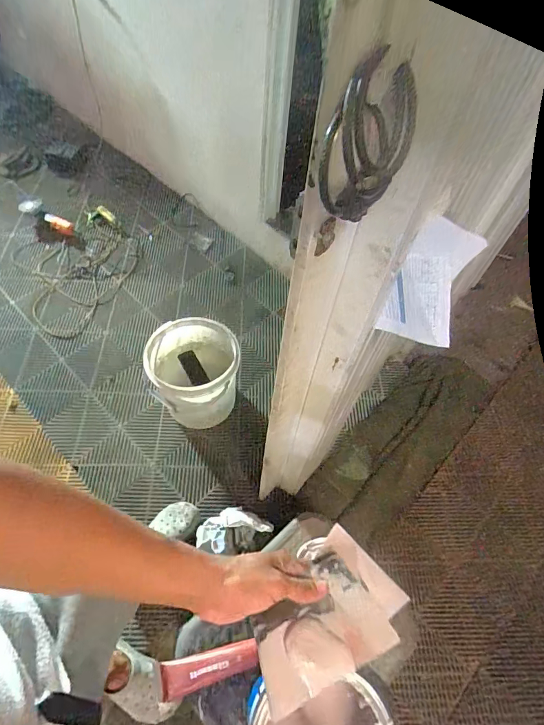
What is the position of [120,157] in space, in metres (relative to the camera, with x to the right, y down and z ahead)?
(-0.806, -1.091, 2.124)

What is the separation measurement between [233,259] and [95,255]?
0.646m

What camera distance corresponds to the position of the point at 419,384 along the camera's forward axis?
161.0 centimetres

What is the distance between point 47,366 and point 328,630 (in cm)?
152.6

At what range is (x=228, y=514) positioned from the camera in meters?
1.242

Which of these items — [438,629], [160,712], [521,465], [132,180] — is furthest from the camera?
[132,180]

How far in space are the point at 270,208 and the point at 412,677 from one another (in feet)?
5.889

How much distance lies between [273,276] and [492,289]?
38.21 inches

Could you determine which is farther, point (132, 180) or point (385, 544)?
point (132, 180)

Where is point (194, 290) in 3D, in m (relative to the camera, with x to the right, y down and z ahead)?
(-0.368, -0.342, 1.902)

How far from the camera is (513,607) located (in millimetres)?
1210

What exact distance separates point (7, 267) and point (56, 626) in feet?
5.892

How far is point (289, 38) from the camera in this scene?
4.058ft

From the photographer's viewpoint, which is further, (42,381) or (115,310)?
(115,310)

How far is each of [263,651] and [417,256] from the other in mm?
450

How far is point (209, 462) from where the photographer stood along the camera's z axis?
1.408 meters

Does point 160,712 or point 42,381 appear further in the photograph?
point 42,381

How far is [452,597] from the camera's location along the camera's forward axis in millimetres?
1229

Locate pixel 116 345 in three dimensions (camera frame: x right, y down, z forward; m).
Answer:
(-0.649, -0.070, 1.665)

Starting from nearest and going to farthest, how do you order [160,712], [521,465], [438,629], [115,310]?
1. [160,712]
2. [438,629]
3. [521,465]
4. [115,310]

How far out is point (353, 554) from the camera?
487mm

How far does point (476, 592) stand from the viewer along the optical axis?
1.231 meters

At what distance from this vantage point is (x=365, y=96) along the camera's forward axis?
0.911 feet
